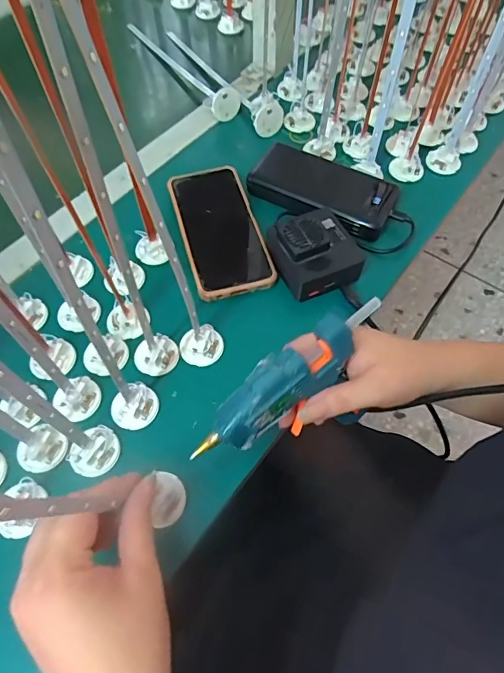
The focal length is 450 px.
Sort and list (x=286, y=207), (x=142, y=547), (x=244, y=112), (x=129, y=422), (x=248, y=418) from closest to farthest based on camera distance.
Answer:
(x=142, y=547)
(x=248, y=418)
(x=129, y=422)
(x=286, y=207)
(x=244, y=112)

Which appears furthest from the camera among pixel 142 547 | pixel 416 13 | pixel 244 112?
pixel 416 13

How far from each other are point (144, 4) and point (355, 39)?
37.8 centimetres

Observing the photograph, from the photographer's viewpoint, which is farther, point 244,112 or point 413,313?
point 413,313

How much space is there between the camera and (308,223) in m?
0.434

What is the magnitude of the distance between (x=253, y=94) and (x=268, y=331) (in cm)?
34.5

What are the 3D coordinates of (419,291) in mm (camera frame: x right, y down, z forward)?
(483, -129, 1311)

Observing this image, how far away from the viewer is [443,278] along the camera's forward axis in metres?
1.339

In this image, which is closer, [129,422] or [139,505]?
[139,505]

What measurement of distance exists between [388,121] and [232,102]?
0.196 metres

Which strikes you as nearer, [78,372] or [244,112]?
[78,372]

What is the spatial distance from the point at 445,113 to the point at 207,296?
15.32 inches

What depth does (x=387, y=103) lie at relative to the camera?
44.2cm

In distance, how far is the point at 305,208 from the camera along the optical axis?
1.589 ft

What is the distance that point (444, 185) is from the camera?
1.708ft

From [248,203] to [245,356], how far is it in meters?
0.175

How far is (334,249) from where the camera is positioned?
0.433 meters

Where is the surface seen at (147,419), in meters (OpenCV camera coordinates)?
(-0.087, 0.070, 0.380)

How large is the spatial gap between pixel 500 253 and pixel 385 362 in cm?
127.4

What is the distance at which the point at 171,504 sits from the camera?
0.341m

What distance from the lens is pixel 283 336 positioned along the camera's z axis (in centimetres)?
43.6

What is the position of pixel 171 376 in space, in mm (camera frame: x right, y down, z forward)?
(-72, 35, 402)

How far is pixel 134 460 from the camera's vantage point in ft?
1.216
